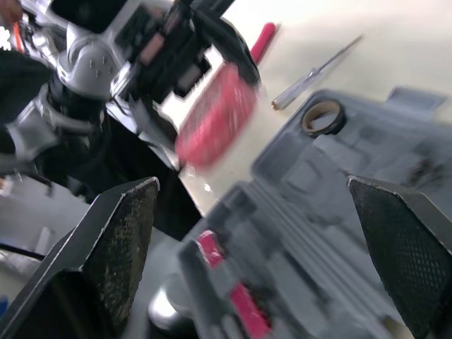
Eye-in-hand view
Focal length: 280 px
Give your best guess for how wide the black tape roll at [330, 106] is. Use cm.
4.2
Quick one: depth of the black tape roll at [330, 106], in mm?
262
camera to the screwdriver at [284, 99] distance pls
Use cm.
32.5
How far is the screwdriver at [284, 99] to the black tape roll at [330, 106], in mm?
73
